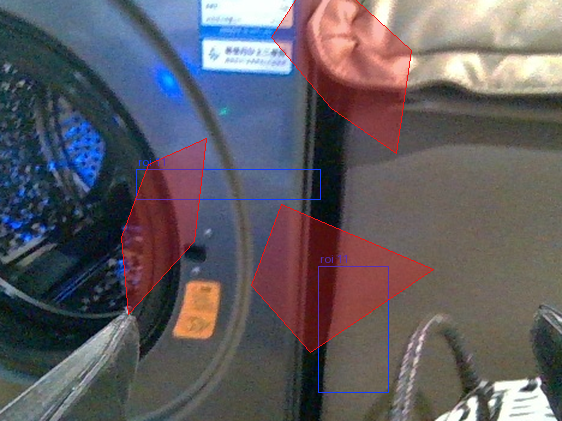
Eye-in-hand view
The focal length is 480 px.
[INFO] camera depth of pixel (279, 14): 31.2 centimetres
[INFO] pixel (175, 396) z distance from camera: 47.5 centimetres
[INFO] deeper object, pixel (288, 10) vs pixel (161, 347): Pixel (161, 347)
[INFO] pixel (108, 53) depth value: 35.2 centimetres
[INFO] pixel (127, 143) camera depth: 38.4 centimetres
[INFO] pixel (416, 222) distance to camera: 36.5 centimetres
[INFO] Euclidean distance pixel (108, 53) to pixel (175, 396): 32.7 centimetres
